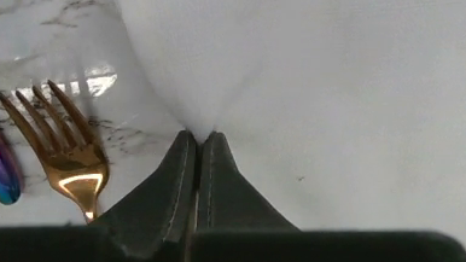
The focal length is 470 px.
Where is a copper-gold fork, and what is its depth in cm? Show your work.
Location: (74, 161)
Endpoints: (40, 161), (93, 129)
Span in the image = √((93 − 40)² + (161 − 129)²) = 62 px
Real span ≈ 2.3 cm
Distance = focal length × real span / span in the image = 470 × 2.3 / 62 = 17.4 cm
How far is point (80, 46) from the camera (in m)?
0.162
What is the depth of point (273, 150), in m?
0.187
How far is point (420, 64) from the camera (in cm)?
18.0
